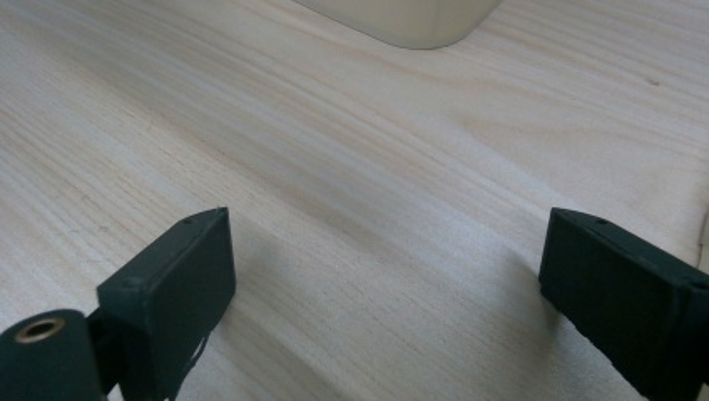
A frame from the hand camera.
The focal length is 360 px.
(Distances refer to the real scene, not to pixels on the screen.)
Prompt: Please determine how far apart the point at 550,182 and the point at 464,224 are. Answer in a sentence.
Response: Measured point to point, the point at 550,182 and the point at 464,224 are 3.3 cm apart.

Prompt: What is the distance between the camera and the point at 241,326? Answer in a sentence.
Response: As far as I can tell, the point at 241,326 is 9.5 cm from the camera.

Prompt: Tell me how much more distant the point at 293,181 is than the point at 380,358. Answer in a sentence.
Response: Measured from the camera, the point at 293,181 sits behind the point at 380,358 by 2.5 cm.

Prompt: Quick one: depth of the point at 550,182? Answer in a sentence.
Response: Along the camera's viewing axis, the point at 550,182 is 11.5 cm out.

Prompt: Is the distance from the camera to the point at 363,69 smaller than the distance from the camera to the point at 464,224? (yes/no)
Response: No.

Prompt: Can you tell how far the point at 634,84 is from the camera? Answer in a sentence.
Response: In this image, the depth of the point at 634,84 is roughly 13.4 cm.

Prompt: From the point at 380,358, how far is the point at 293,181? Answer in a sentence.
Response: The direct distance between the point at 380,358 and the point at 293,181 works out to 5.8 cm.

